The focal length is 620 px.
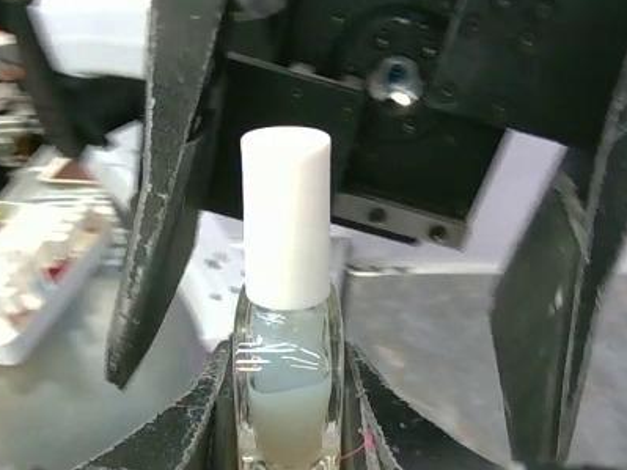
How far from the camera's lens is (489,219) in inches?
31.26

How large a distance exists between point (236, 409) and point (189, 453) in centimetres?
2.9

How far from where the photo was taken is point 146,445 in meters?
0.087

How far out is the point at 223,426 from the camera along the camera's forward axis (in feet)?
0.337

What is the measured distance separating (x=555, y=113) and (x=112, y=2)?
283 millimetres

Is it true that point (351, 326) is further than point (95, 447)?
Yes

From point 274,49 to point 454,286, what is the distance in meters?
0.607

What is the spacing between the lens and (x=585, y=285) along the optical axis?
138 millimetres

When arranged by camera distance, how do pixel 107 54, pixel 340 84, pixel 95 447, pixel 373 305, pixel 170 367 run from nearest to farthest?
pixel 340 84 < pixel 107 54 < pixel 95 447 < pixel 170 367 < pixel 373 305

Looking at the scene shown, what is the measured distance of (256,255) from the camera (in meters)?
0.108

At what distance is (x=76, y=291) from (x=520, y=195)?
58.3cm

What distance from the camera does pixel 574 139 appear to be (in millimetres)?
167

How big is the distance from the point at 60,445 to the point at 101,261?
0.302 meters

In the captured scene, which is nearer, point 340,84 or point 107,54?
point 340,84

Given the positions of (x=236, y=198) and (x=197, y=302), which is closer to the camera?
(x=236, y=198)

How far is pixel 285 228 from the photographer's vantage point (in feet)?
0.342

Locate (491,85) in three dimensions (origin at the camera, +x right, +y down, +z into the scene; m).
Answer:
(0.047, -0.040, 0.167)

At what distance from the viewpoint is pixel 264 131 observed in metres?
0.109

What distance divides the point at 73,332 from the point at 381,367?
0.382 meters

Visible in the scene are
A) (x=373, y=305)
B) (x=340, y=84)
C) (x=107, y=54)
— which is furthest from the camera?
(x=373, y=305)

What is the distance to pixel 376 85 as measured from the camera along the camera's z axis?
0.610ft

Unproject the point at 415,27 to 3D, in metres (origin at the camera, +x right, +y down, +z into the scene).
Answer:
(0.029, -0.058, 0.178)

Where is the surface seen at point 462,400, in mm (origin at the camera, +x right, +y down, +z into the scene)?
(150, 166, 612)
